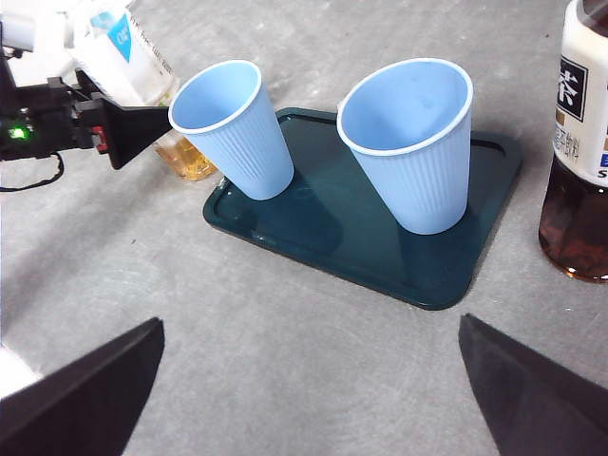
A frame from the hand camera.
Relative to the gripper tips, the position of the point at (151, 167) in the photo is higher.
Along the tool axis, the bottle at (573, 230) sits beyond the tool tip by 11.6 centimeters.
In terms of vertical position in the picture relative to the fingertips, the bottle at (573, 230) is further up.
